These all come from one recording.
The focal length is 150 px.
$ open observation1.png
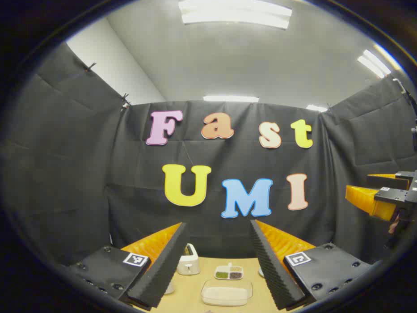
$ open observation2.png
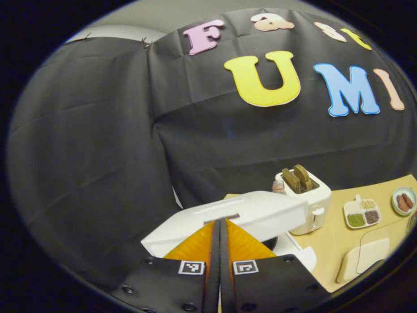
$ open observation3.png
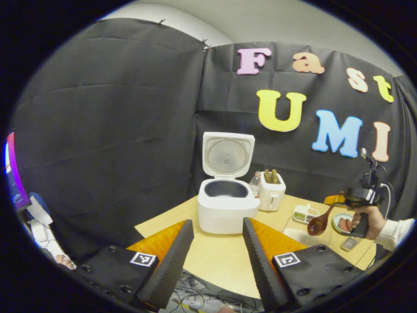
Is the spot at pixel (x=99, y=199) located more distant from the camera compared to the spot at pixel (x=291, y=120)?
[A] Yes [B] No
[B] No
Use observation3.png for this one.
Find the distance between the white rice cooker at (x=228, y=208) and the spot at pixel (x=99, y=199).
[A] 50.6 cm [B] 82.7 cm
[B] 82.7 cm
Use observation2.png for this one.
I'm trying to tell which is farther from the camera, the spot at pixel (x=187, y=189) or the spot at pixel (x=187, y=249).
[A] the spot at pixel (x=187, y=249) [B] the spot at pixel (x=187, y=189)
[B] the spot at pixel (x=187, y=189)
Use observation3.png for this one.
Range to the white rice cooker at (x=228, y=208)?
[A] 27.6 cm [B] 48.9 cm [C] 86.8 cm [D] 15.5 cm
[B] 48.9 cm
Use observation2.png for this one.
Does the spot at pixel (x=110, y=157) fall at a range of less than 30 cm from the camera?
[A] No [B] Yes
[A] No
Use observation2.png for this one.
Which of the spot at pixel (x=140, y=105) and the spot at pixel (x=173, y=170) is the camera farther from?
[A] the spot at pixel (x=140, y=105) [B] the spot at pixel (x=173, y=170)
[B] the spot at pixel (x=173, y=170)
